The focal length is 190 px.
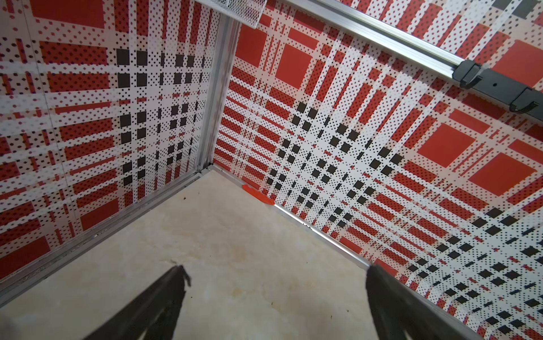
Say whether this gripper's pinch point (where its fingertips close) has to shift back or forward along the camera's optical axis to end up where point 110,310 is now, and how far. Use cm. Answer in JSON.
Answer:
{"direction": "forward", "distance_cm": 18.5}

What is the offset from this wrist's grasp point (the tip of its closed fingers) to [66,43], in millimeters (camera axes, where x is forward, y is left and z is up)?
(139, 255, 193)

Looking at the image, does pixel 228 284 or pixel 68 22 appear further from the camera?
pixel 228 284

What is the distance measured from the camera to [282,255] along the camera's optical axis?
1.499 feet

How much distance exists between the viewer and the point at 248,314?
0.339 m

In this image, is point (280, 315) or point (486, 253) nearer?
point (280, 315)

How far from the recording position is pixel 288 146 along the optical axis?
536 millimetres

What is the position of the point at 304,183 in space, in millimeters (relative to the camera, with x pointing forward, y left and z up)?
(569, -87, -44)

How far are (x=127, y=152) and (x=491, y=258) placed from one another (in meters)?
0.853

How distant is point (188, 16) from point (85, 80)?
204mm

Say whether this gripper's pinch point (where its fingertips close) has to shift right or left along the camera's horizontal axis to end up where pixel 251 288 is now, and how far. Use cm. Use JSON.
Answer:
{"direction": "left", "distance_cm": 4.7}

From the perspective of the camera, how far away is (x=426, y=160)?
0.427m

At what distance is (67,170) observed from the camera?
30.2cm

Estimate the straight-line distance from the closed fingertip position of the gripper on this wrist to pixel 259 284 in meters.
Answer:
0.339

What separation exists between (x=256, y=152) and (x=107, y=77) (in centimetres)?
36.3

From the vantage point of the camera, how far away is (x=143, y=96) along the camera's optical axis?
356 millimetres

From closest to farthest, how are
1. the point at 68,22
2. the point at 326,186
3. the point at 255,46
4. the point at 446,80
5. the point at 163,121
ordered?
the point at 68,22 → the point at 446,80 → the point at 163,121 → the point at 255,46 → the point at 326,186

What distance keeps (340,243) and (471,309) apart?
0.376m

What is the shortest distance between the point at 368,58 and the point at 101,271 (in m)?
0.601

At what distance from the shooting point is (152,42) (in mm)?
323

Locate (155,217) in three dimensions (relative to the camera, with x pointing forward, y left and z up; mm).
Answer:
(408, 257, -99)

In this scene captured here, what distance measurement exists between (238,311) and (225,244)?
0.411 ft

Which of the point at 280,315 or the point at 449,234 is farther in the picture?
the point at 449,234

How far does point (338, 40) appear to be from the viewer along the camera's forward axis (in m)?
0.394

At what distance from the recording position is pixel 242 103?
53.0cm

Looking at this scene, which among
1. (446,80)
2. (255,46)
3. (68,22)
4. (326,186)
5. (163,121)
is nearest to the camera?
(68,22)

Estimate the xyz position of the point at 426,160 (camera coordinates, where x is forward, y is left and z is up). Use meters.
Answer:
(0.427, -0.338, 0.015)
